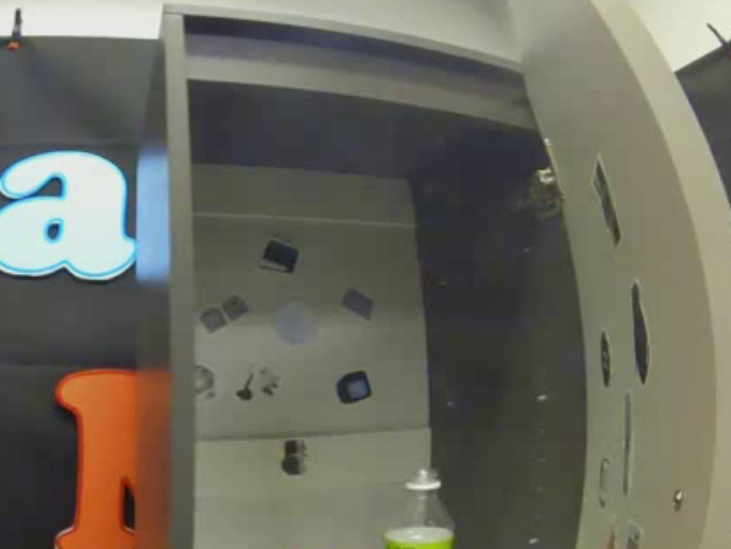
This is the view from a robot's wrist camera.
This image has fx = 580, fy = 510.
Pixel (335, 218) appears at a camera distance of seventy-five centimetres.
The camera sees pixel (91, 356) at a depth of sixty-seven centimetres.
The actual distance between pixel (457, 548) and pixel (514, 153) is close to fifty-two centimetres.
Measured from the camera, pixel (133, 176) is eighty centimetres away.
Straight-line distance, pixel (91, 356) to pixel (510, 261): fifty-four centimetres.
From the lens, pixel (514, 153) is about sixty-two centimetres away.
